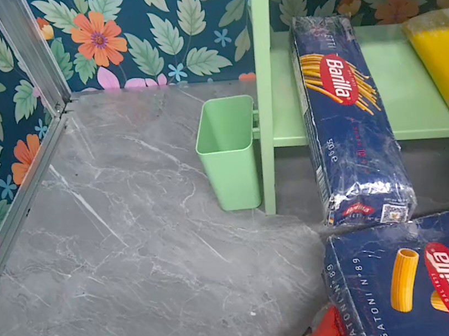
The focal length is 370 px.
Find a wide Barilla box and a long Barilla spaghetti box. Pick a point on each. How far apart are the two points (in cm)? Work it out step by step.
Wide Barilla box: pixel (444, 287), depth: about 32.7 cm
Long Barilla spaghetti box: pixel (355, 153), depth: about 28.5 cm
Offset in the image plane: about 13.7 cm
Depth offset = 32.7 - 28.5 = 4.2 cm
Distance = sqrt(offset in the image plane^2 + depth offset^2) = sqrt(13.7^2 + 4.2^2) = 14.3 cm
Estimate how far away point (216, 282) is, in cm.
41.5
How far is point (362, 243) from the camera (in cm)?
35.9
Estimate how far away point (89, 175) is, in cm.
53.0
